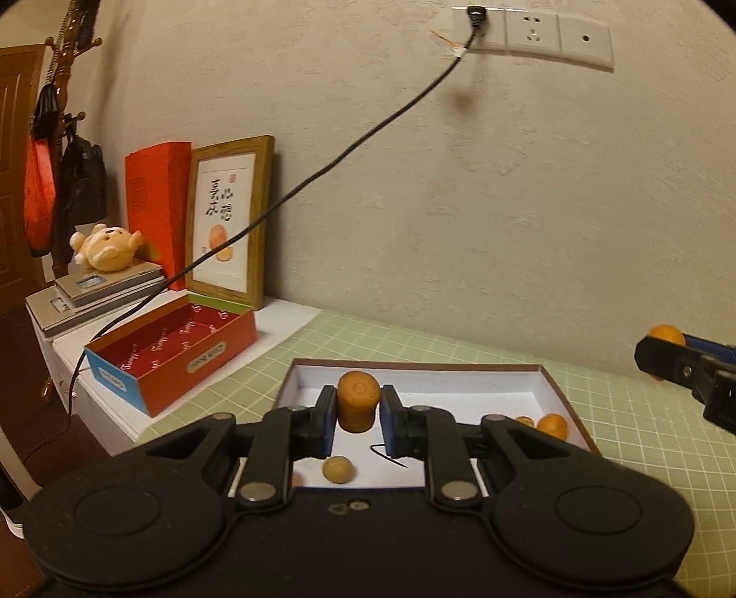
Out of the small orange fruit at (359,407) and the open red box at (203,363), which is closer in?
=> Should be the small orange fruit.
Relative to the camera, is the shallow white tray at (542,396) nearer than the red carton at (153,207)? Yes or no?
=> yes
Range to the plush toy at (108,248), in centimetres?
=> About 63.7 centimeters from the camera.
Is it the green gridded mat at (620,414) or the pale round fruit at (338,468) that's farther from the camera?
=> The green gridded mat.
Depth estimate for the spot at (131,114), please. (in centimetres)
=> I'd say 78.4 centimeters.
Is the spot at (281,357) more than 30 centimeters from where the picture was taken? Yes or no?
=> yes
depth from camera for the spot at (460,216)
(in centimetres)
=> It's roughly 50.9 centimeters from the lens.
